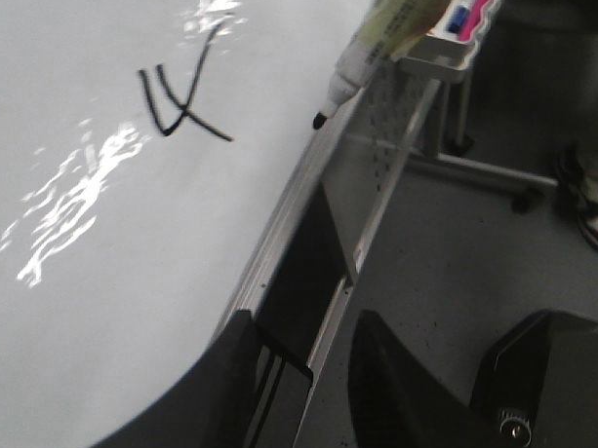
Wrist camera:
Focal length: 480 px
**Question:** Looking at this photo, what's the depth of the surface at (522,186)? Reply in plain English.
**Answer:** The camera is separated from the surface at (522,186) by 116.2 cm.

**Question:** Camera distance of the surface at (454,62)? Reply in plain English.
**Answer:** The surface at (454,62) sits 54.6 cm from the camera.

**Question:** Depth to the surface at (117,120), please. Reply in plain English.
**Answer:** The surface at (117,120) appears at a camera distance of 25.3 cm.

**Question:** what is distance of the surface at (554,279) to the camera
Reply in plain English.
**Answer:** The surface at (554,279) sits 106.7 cm from the camera.

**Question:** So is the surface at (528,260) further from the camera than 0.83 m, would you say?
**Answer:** Yes.

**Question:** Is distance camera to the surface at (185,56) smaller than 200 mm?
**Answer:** No.

